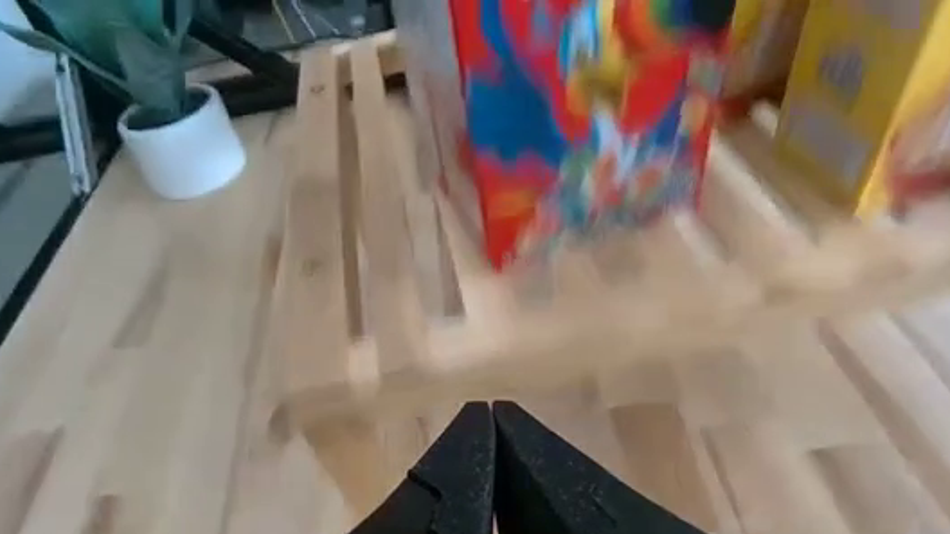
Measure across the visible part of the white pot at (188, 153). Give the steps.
Actual span ~ 9.5 cm
Edge pixels: (137, 164), (229, 122)
Span in pixels = sqrt((229 - 137)**2 + (164 - 122)**2) = 101 px
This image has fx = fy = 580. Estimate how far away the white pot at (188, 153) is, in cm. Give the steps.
Depth = focal length * actual span / span in pixels = 580 * 9.5 / 101 = 54.6 cm
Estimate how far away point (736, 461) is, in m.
0.31
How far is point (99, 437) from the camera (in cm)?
38.5
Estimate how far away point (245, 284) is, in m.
0.47
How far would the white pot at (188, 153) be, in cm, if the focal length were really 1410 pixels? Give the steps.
Depth = focal length * actual span / span in pixels = 1410 * 9.5 / 101 = 132.6 cm
